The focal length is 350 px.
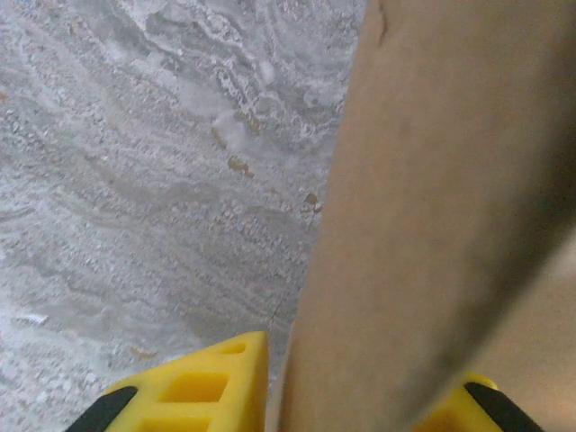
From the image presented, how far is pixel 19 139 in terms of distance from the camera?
0.130 meters

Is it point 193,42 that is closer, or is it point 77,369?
point 77,369

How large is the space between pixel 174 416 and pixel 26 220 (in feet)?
0.358

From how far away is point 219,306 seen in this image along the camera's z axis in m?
0.139

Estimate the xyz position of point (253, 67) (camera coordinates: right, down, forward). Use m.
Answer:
(-0.017, -0.065, 0.154)

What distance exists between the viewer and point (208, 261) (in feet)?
0.459

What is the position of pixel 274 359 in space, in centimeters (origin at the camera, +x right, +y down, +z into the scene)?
(-0.7, 5.7, 14.1)

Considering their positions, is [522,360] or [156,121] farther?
[156,121]

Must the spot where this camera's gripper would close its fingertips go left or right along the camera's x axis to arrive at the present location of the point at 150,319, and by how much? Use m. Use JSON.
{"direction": "left", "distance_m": 0.055}

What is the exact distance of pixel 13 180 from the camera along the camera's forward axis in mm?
128

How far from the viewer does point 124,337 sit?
13.0 cm

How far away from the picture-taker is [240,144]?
0.149 m

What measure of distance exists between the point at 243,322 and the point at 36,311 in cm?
7.4

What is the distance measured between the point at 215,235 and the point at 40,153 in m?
0.072

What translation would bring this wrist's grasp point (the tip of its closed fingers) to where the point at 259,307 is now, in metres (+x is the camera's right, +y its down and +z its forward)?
(-0.014, 0.001, 0.049)

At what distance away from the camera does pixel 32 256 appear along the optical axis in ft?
0.415

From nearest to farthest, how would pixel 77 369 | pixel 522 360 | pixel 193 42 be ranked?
pixel 522 360, pixel 77 369, pixel 193 42

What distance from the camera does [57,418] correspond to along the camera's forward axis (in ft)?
0.400

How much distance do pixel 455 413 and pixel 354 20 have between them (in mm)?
169

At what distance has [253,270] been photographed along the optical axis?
14.3cm

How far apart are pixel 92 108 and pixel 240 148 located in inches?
2.34

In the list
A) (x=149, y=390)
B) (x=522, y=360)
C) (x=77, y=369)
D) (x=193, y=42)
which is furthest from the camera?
(x=193, y=42)

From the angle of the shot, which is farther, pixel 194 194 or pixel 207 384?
pixel 194 194

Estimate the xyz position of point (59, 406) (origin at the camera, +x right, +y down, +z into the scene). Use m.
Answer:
(-0.082, 0.067, 0.123)

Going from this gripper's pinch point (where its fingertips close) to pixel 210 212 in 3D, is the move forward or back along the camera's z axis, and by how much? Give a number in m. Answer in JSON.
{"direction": "forward", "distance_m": 0.050}

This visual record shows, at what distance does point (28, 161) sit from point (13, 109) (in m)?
0.021

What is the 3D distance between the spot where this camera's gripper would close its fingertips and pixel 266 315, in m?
0.051
